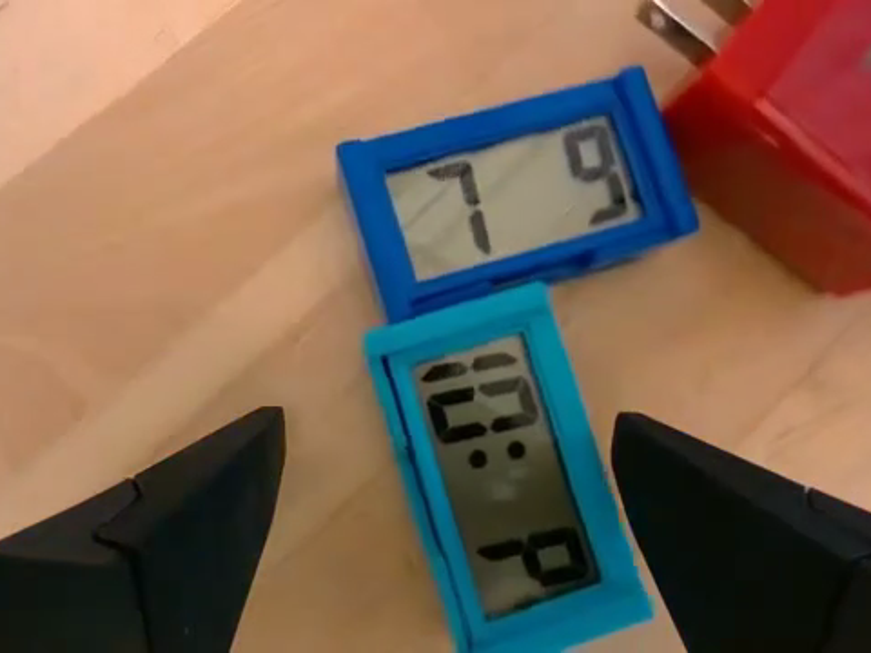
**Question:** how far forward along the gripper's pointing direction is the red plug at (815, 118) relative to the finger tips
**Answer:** 1.2 cm.

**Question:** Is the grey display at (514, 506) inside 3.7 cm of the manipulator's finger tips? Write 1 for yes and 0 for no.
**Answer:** 1

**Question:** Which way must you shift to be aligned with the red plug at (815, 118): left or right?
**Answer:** Right.

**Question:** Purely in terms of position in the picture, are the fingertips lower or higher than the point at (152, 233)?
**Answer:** Lower.

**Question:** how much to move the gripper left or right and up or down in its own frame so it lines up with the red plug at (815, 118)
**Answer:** Right: 6.4 cm, then up: 5.6 cm.

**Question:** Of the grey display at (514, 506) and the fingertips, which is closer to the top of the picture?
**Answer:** The fingertips.

